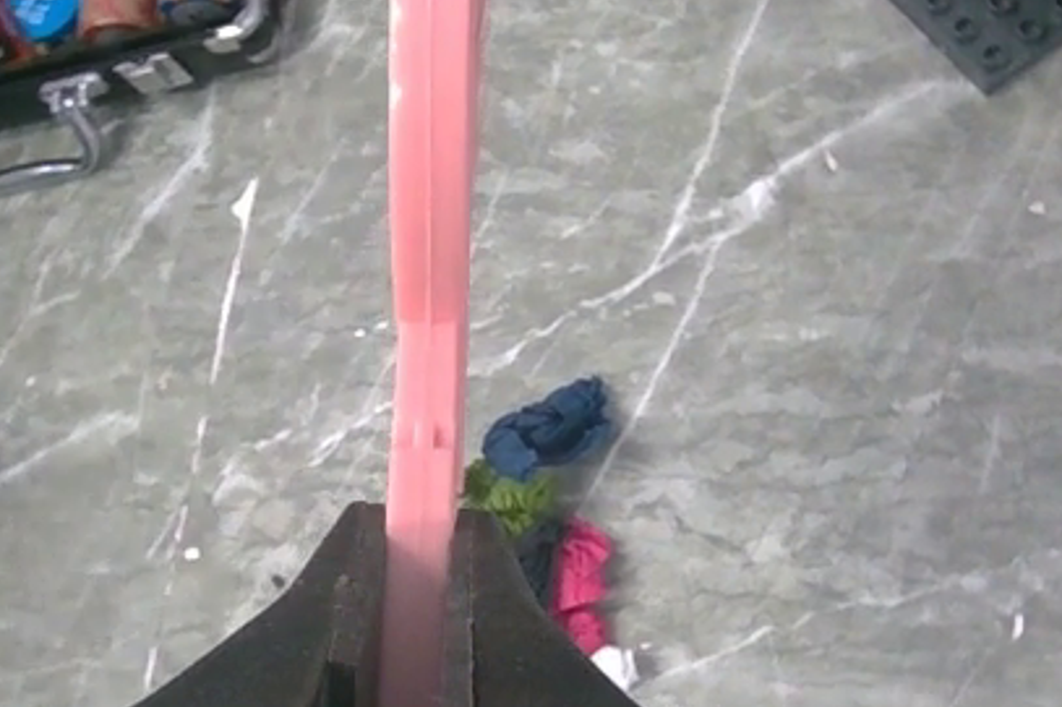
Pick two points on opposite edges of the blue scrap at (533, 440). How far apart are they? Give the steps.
Actual size ≈ 5.2 cm
Opposite edges: (489, 463), (606, 405)
Size in pixels = √((606 − 489)² + (463 − 405)²) = 131 px
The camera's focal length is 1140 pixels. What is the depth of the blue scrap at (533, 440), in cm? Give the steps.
Distance = focal length × actual size / size in pixels = 1140 × 5.2 / 131 = 45.3 cm
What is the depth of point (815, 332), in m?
0.43
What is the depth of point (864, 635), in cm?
40.4
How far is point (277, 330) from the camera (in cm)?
51.1
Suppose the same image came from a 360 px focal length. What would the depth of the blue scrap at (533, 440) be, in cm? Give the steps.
Distance = focal length × actual size / size in pixels = 360 × 5.2 / 131 = 14.3 cm
